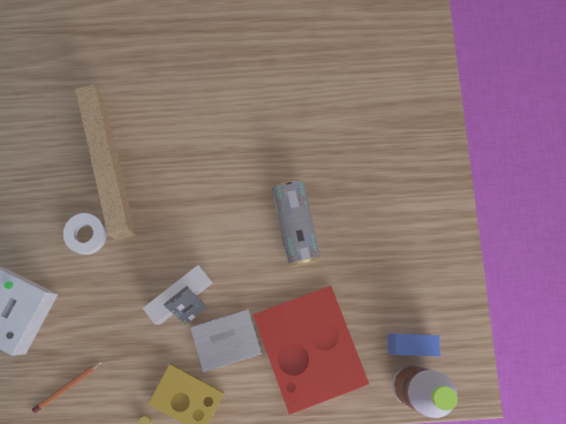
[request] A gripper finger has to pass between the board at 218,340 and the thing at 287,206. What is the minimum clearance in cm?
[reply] Approximately 9 cm
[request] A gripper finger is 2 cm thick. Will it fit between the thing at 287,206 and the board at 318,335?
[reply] Yes
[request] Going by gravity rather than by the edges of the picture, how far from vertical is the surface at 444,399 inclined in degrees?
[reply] Approximately 90 deg
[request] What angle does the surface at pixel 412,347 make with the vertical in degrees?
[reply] Approximately 90 deg
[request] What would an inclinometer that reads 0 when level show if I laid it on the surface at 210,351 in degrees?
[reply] Approximately 0 deg
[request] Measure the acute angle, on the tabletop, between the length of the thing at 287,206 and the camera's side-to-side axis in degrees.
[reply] Approximately 78 deg
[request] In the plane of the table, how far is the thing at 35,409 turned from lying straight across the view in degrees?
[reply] Approximately 36 deg
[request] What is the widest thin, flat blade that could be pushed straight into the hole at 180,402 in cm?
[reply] Approximately 3 cm
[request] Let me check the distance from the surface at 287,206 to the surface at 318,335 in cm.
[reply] Approximately 21 cm
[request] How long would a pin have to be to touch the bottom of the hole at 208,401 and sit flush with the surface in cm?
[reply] Approximately 1 cm
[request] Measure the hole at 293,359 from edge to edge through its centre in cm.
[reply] Approximately 5 cm
